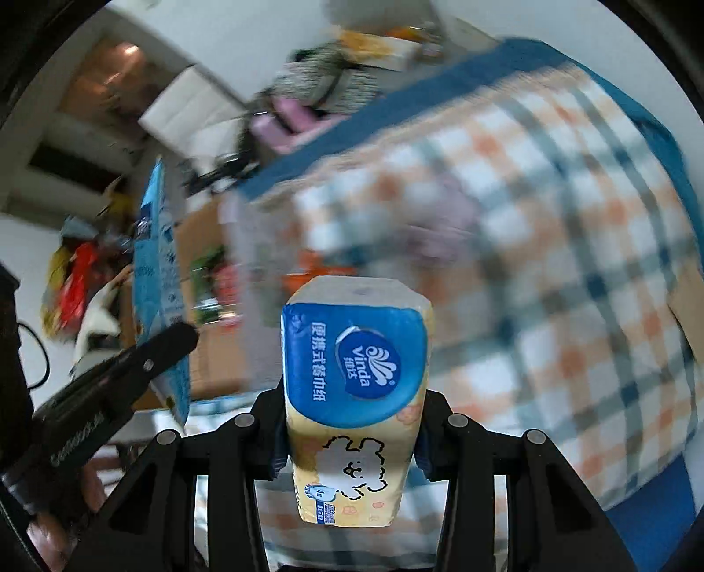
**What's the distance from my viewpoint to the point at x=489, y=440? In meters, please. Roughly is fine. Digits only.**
0.07

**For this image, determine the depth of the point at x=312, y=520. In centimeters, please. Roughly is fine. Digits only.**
9

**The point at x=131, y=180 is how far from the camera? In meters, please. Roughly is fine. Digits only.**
2.91

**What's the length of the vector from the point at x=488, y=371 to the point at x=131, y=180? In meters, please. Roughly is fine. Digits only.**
4.83

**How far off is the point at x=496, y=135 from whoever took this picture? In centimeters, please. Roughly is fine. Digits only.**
25

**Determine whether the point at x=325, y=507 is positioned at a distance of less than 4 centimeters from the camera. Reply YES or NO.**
NO.

